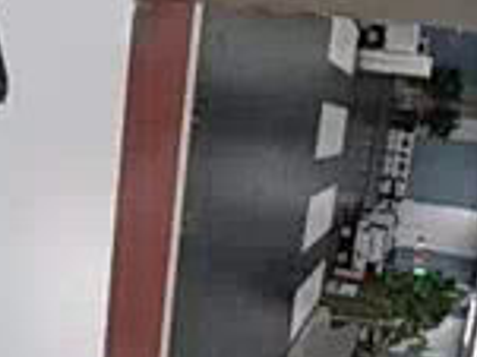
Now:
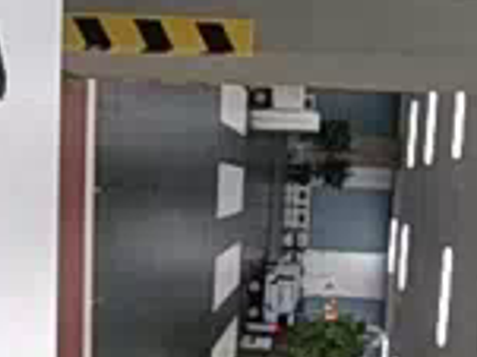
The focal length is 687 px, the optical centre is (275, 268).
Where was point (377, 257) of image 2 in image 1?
[476, 214]
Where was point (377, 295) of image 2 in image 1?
[472, 253]
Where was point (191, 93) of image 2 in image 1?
[299, 24]
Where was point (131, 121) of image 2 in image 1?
[235, 50]
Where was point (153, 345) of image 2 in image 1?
[237, 281]
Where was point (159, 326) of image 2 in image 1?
[245, 263]
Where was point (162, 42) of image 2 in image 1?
out of view
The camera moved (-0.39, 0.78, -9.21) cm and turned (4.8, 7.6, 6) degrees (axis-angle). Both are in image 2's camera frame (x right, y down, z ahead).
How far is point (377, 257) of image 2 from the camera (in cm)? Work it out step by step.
Match in image 1: (476, 214)
Lens distortion: small
Without the rotation = (476, 214) rotated by (-4.8, -7.6, -6) degrees = (376, 257)
Shift in x = 376 - 377 = -1 px, too small to triangulate
Depth by eye ≈ 1114.2 cm
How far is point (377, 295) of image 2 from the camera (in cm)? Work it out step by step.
Match in image 1: (472, 253)
Lens distortion: small
Without the rotation = (472, 253) rotated by (-4.8, -7.6, -6) degrees = (377, 295)
Shift in x = 377 - 377 = 0 px, too small to triangulate
Depth by eye ≈ 1116.9 cm
